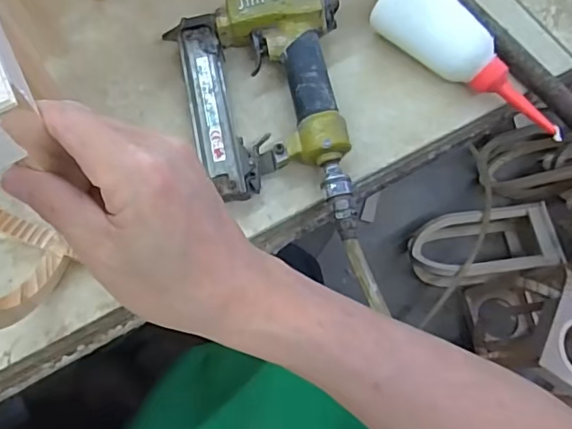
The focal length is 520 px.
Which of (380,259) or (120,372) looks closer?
(120,372)

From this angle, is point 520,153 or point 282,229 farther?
point 520,153

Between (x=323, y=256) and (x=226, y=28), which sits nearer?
(x=226, y=28)

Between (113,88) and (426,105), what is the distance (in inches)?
11.06

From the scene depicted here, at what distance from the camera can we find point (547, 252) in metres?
1.031

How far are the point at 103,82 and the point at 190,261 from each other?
12.65 inches

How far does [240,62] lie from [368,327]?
30.2 centimetres

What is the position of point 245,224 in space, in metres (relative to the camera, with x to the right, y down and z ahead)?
(-0.034, 0.007, 0.425)

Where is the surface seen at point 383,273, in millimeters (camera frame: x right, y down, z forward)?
(201, 120, 1144)

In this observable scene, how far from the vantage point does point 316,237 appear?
113.2 cm

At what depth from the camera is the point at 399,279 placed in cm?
113.3

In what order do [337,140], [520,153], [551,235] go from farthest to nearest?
1. [520,153]
2. [551,235]
3. [337,140]

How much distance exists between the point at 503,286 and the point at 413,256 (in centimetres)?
21.0

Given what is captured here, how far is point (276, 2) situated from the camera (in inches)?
17.36

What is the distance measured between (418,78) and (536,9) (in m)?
0.143

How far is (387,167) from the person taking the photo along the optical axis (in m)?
0.452

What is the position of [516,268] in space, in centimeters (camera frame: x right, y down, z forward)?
(43.5, 9.8, 106.5)

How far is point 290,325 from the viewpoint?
0.750 feet

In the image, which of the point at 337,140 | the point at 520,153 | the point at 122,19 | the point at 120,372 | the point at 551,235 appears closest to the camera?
the point at 337,140

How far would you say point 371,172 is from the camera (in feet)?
1.479

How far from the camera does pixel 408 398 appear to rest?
25.1cm

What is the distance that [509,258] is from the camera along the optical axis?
1164 millimetres

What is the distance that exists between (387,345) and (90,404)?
0.839 meters
